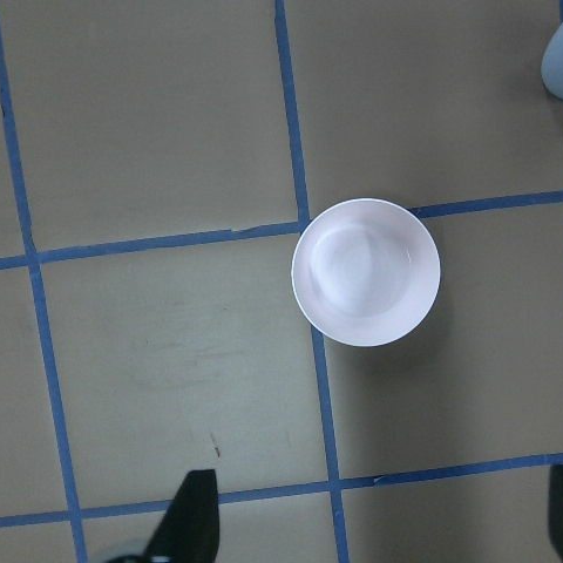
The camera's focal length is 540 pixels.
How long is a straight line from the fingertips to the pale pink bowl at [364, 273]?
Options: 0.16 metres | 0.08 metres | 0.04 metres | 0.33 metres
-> 0.33 metres
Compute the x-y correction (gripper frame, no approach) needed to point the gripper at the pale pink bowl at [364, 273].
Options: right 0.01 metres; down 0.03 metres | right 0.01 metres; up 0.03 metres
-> right 0.01 metres; up 0.03 metres
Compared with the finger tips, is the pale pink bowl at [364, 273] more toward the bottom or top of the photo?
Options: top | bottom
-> top
